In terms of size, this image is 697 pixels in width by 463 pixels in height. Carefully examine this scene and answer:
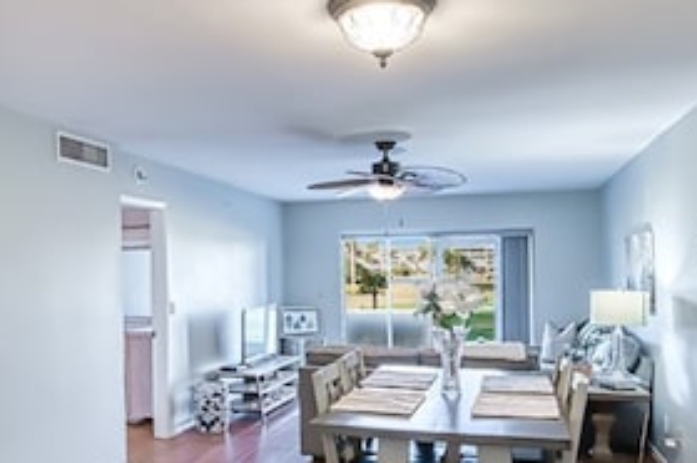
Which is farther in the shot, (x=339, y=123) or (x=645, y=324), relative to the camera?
(x=645, y=324)

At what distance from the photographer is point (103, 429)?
4669 mm

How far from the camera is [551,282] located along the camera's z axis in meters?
8.81

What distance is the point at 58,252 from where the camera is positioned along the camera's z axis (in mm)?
4228

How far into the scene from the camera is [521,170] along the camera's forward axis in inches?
272

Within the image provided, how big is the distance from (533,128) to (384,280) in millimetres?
4598

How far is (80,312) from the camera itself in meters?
4.48

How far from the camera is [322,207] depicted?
9.38 metres

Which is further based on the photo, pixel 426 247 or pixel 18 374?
pixel 426 247

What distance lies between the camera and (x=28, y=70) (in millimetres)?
3136

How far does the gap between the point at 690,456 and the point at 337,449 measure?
8.24 ft

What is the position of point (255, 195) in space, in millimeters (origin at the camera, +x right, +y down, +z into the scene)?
(-1130, -408, 8309)

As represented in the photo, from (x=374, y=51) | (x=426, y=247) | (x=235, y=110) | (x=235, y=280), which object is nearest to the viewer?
(x=374, y=51)

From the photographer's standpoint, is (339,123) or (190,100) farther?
(339,123)

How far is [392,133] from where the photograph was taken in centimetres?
474

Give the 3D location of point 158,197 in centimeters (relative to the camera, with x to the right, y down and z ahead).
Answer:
(-158, -27, 572)

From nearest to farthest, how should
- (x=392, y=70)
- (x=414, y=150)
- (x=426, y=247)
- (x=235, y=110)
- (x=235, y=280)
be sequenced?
(x=392, y=70) → (x=235, y=110) → (x=414, y=150) → (x=235, y=280) → (x=426, y=247)

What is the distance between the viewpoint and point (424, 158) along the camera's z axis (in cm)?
600

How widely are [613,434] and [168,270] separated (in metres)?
3.65

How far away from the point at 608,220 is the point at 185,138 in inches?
199

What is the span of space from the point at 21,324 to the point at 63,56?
168cm

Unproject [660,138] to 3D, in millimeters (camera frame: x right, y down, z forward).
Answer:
(2066, -618, 5355)

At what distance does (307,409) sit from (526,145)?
8.20ft
